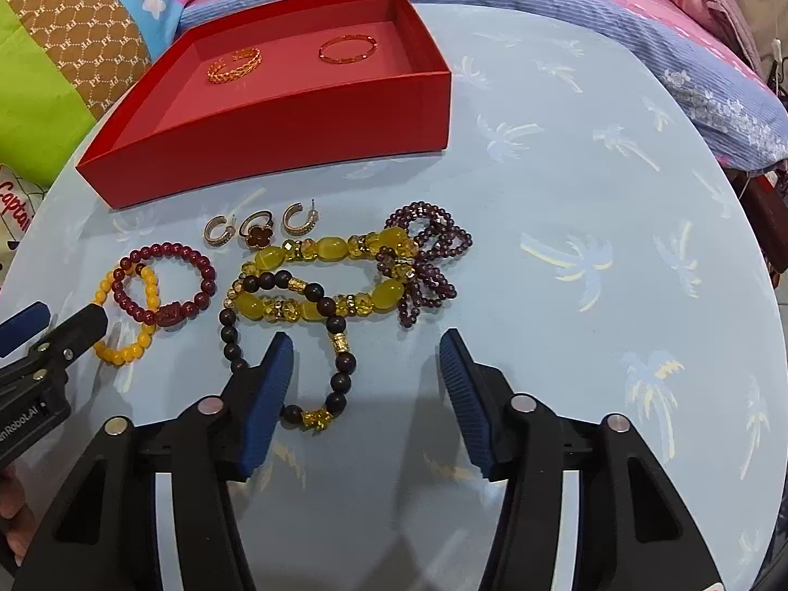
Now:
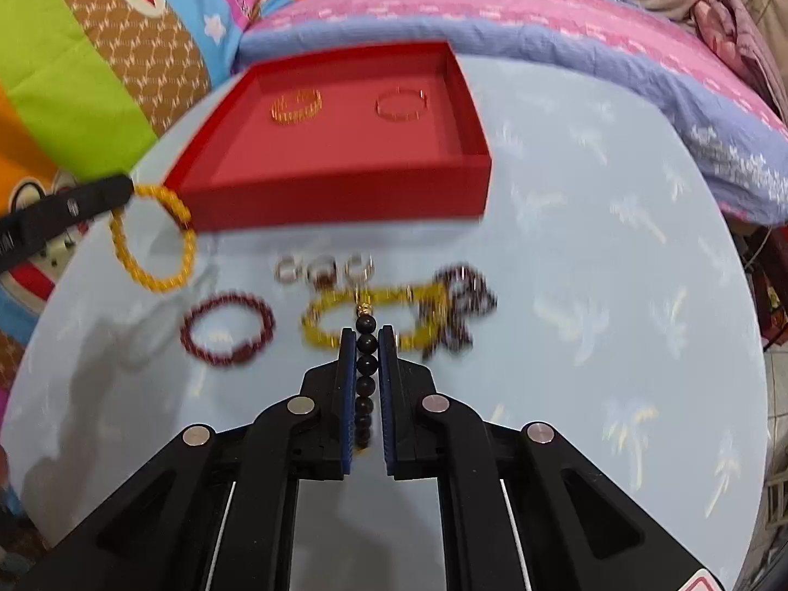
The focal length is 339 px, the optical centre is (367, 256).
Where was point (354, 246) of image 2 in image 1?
[294, 195]
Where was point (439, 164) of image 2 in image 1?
[385, 80]
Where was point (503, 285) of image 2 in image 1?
[477, 221]
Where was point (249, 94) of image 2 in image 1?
[185, 57]
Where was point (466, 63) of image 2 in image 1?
[418, 6]
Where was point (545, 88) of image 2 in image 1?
[505, 27]
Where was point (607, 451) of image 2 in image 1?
[632, 417]
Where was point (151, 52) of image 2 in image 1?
[87, 32]
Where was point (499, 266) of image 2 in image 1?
[472, 201]
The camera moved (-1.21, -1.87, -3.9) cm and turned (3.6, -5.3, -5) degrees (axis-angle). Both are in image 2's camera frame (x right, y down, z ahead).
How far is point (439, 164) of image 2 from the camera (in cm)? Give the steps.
In image 1: (385, 80)
Lens distortion: too large to triangulate
Estimated depth ≈ 18.5 cm
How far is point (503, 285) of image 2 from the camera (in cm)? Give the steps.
In image 1: (477, 221)
Lens distortion: too large to triangulate
Estimated depth ≈ 19.3 cm
